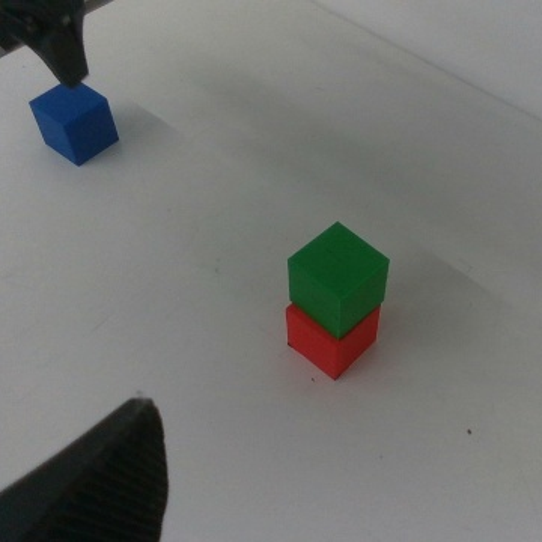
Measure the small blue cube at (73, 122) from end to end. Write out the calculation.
Real span ≈ 7.2 cm
Edge pixels: (43, 139), (108, 103)
Span in the image = √((108 − 43)² + (139 − 103)²) = 74 px
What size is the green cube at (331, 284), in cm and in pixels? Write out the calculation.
Real span ≈ 6.6 cm
Edge pixels: (307, 314), (367, 242)
Span in the image = √((367 − 307)² + (314 − 242)²) = 94 px
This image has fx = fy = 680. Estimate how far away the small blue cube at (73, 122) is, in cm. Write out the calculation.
Distance from the camera = focal length × real span ÷ span in the image = 680 × 7.2 ÷ 74 = 66.2 cm
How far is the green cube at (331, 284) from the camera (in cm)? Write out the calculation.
Distance from the camera = focal length × real span ÷ span in the image = 680 × 6.6 ÷ 94 = 47.7 cm
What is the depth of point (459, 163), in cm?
67.3
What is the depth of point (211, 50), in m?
0.76
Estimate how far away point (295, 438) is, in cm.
48.5
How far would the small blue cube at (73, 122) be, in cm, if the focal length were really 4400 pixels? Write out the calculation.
Distance from the camera = focal length × real span ÷ span in the image = 4400 × 7.2 ÷ 74 = 428.1 cm
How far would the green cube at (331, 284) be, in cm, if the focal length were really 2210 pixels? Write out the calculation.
Distance from the camera = focal length × real span ÷ span in the image = 2210 × 6.6 ÷ 94 = 155.2 cm
